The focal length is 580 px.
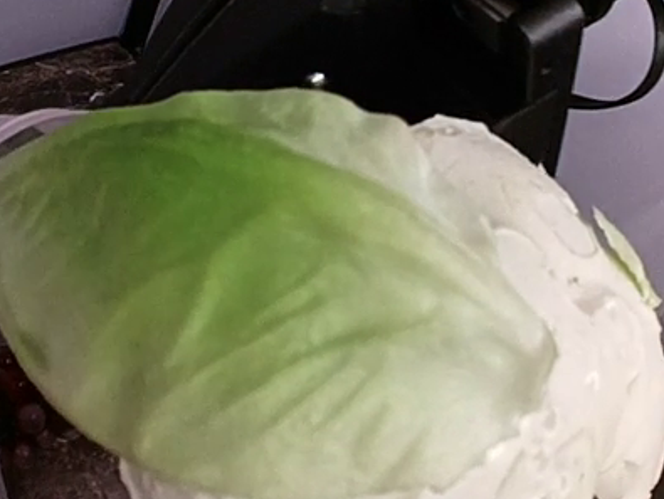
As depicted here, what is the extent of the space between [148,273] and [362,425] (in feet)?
0.096

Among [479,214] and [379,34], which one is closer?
[479,214]

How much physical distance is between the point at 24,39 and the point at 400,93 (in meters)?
0.685

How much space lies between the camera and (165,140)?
0.237ft

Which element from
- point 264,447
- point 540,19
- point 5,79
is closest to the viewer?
point 264,447

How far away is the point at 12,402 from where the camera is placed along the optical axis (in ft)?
1.083

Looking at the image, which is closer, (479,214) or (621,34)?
(479,214)

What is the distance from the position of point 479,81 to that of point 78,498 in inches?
14.61

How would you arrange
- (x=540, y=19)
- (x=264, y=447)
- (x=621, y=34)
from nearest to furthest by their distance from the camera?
(x=264, y=447), (x=540, y=19), (x=621, y=34)

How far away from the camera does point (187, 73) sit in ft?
0.357

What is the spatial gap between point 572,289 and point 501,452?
0.028 metres

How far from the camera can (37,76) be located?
61.0 cm

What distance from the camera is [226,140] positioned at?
0.234 ft

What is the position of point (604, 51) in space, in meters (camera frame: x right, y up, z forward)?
(0.285, 0.209, 0.536)

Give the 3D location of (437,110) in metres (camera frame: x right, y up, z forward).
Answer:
(0.021, 0.028, 0.112)

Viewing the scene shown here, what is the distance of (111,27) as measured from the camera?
750 millimetres

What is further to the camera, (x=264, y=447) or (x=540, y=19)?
(x=540, y=19)

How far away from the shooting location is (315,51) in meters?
0.100

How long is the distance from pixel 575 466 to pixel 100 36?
83.7 cm

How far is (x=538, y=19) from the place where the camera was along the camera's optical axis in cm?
8.3

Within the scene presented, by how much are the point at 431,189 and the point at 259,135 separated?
23 millimetres

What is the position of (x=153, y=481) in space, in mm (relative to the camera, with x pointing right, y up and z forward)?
(-20, -26, 59)

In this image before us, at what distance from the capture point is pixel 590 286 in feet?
0.261
